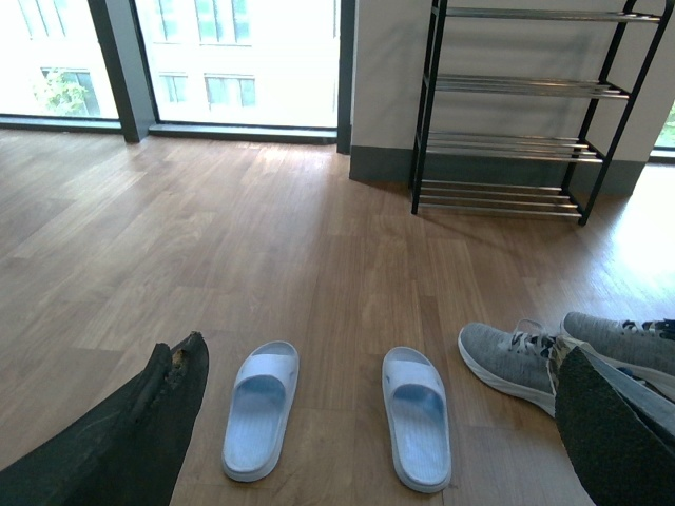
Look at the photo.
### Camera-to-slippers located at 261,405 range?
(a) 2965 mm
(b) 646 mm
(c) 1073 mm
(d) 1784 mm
(b)

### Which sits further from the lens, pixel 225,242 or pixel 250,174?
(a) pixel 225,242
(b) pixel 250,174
(b)

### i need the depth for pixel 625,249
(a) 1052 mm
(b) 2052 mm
(a)

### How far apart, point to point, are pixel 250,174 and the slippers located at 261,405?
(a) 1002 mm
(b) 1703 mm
(a)

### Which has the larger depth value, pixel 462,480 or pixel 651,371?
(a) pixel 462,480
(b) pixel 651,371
(b)

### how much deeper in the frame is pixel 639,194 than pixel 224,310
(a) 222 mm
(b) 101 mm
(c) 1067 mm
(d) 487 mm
(d)

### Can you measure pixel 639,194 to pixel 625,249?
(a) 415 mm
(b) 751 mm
(a)

